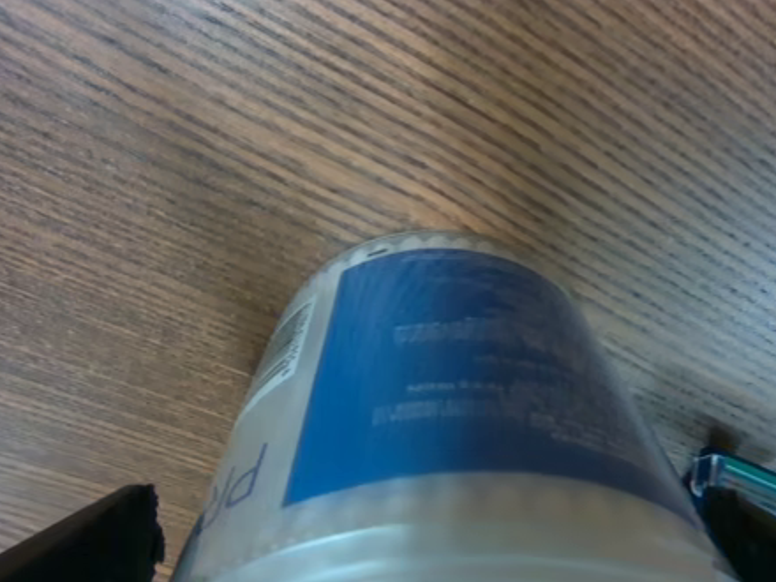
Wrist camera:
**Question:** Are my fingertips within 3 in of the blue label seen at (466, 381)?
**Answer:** yes

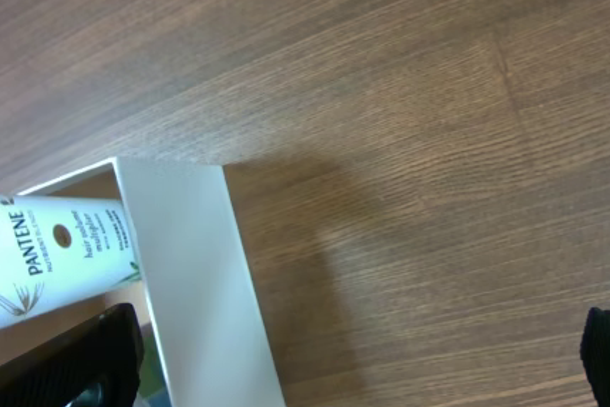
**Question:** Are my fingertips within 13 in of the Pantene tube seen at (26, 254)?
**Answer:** yes

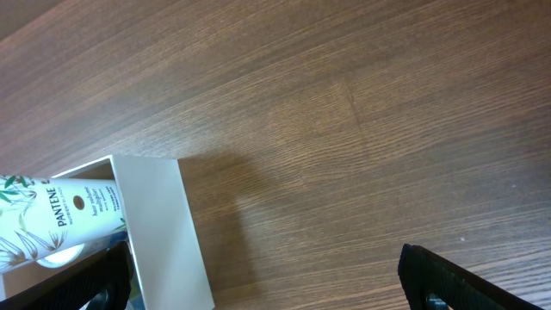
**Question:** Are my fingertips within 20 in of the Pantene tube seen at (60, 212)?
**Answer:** yes

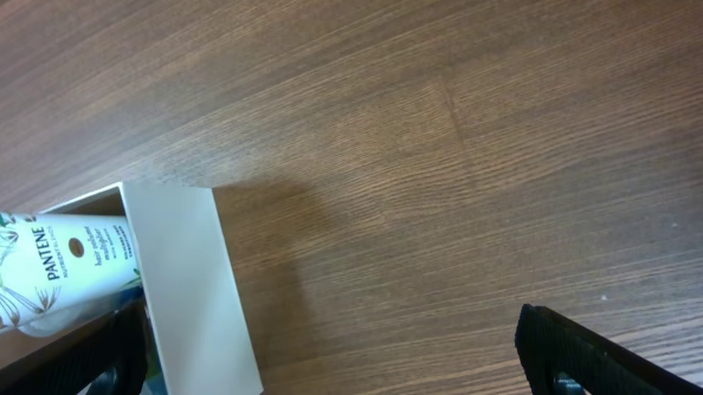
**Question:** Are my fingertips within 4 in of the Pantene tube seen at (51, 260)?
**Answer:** no

